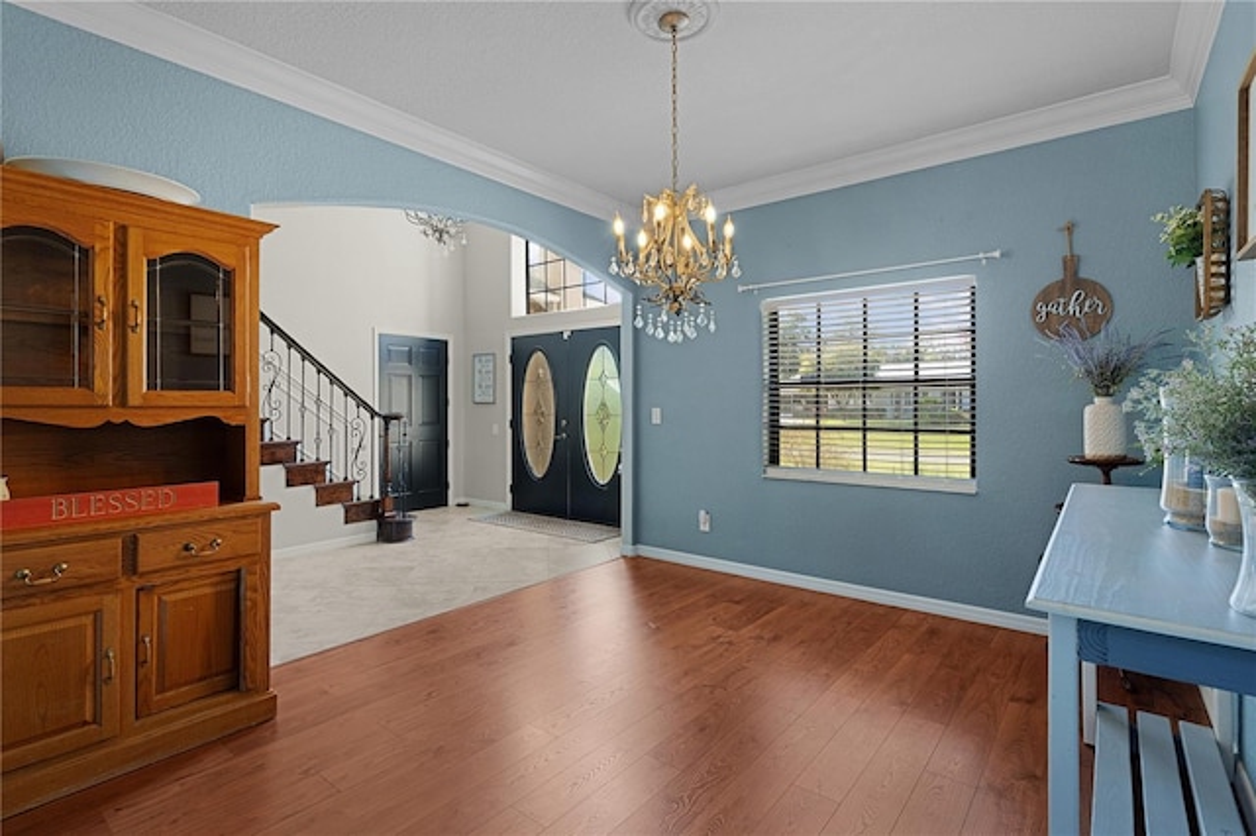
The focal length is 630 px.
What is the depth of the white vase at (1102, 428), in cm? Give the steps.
Edges: (1104, 396), (1104, 459)
Physical size ≈ 29.8 cm
Apparent size = 459 - 396 = 63 px
Depth = focal length × physical size / apparent size = 630 × 29.8 / 63 = 298.0 cm
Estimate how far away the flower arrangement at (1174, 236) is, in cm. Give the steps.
Edges: (1177, 205), (1177, 267)
Physical size ≈ 24.7 cm
Apparent size = 267 - 205 = 62 px
Depth = focal length × physical size / apparent size = 630 × 24.7 / 62 = 251.0 cm
